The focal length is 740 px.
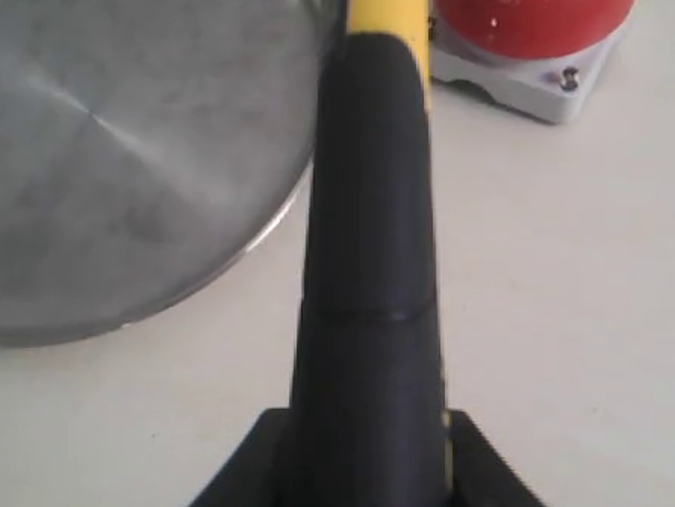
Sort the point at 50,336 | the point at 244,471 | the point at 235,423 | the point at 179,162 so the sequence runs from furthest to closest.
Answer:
the point at 179,162 > the point at 50,336 > the point at 235,423 > the point at 244,471

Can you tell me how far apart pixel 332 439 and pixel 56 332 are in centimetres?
28.5

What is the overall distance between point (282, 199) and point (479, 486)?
0.873 ft

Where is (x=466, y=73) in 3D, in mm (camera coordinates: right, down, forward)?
(61, -86, 353)

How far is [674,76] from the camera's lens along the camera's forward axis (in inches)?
13.90

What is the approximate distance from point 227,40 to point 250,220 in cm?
11.7

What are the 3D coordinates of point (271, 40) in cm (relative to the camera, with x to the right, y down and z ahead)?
(-3.5, -11.2, 39.5)

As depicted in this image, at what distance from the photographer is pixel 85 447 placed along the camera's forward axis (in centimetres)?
31.7

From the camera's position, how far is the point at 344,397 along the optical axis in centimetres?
8.2

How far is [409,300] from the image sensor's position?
0.284 feet

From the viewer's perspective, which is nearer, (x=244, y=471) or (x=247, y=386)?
(x=244, y=471)

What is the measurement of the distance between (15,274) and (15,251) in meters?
0.01

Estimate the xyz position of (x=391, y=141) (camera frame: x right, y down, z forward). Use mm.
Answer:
(7, -15, 97)

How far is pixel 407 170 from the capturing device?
9.6cm

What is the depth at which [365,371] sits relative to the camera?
0.08 m

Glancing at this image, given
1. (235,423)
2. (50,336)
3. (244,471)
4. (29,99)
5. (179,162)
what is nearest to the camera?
(244,471)

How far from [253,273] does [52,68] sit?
17.5cm

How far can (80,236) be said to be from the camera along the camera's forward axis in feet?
1.19

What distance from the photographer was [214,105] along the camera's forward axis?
38.7 centimetres

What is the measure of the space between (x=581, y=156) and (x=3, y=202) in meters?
0.28

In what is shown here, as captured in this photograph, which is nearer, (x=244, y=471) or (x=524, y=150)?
(x=244, y=471)

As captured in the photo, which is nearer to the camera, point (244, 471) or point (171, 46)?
point (244, 471)

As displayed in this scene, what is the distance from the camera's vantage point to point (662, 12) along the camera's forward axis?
37.1 cm
